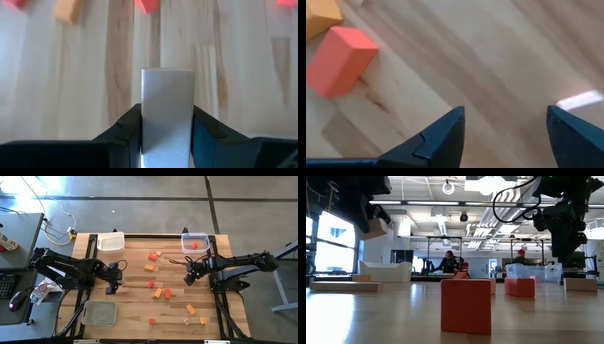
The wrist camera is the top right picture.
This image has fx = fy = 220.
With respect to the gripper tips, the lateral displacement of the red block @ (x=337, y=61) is 139 mm to the left.
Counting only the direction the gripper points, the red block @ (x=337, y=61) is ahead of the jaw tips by 79 mm.
